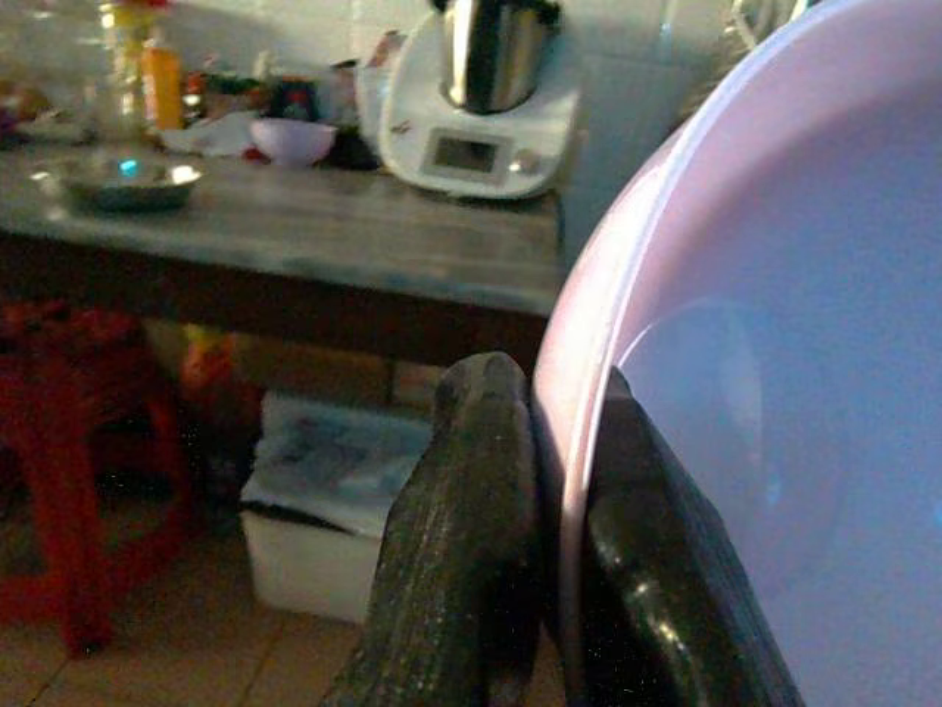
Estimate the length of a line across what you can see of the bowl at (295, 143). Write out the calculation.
True size: about 12.0 cm
Edge pixels: (253, 138), (329, 148)
Apparent size = sqrt((329 - 253)^2 + (148 - 138)^2) = 77 px
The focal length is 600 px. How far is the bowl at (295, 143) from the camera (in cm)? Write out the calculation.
Depth = focal length * true size / apparent size = 600 * 12.0 / 77 = 93.5 cm
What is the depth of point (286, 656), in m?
0.959
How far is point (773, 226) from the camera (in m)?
0.118
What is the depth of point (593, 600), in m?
0.062
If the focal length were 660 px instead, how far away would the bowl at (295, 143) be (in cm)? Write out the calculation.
Depth = focal length * true size / apparent size = 660 * 12.0 / 77 = 102.9 cm
